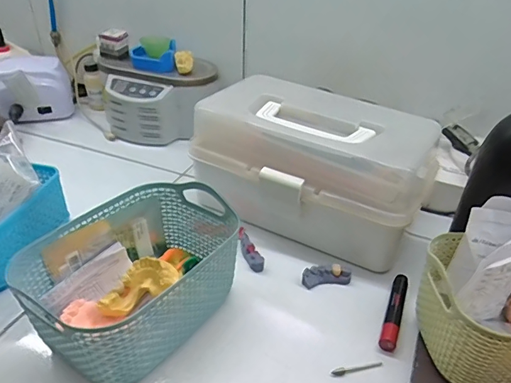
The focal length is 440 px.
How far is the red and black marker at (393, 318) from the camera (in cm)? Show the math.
Edge pixels: (403, 274), (385, 351)
Actual span across the view: about 7.5 cm
Apparent span = sqrt((403 - 385)^2 + (351 - 274)^2) = 79 px
Distance = focal length * actual span / apparent span = 440 * 7.5 / 79 = 41.8 cm
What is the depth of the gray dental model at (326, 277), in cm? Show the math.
Edge pixels: (301, 278), (351, 272)
Actual span across the view: about 5.1 cm
Apparent span = sqrt((351 - 301)^2 + (278 - 272)^2) = 50 px
Distance = focal length * actual span / apparent span = 440 * 5.1 / 50 = 44.9 cm
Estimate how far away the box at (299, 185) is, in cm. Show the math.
Edge pixels: (194, 115), (430, 193)
Actual span across the view: about 28.9 cm
Apparent span = sqrt((430 - 194)^2 + (193 - 115)^2) = 249 px
Distance = focal length * actual span / apparent span = 440 * 28.9 / 249 = 51.1 cm
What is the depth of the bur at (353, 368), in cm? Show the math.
Edge pixels: (330, 373), (382, 363)
Actual span across the view: about 4.5 cm
Apparent span = sqrt((382 - 330)^2 + (373 - 363)^2) = 53 px
Distance = focal length * actual span / apparent span = 440 * 4.5 / 53 = 37.4 cm
